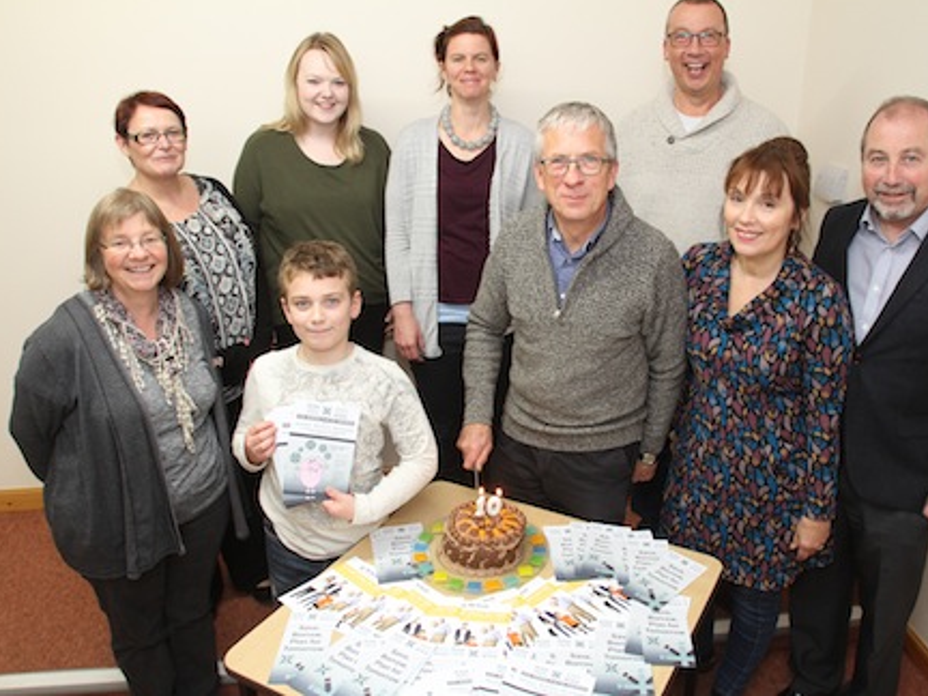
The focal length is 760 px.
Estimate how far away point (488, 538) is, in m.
1.641
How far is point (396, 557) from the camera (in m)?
1.706
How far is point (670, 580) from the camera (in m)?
1.636
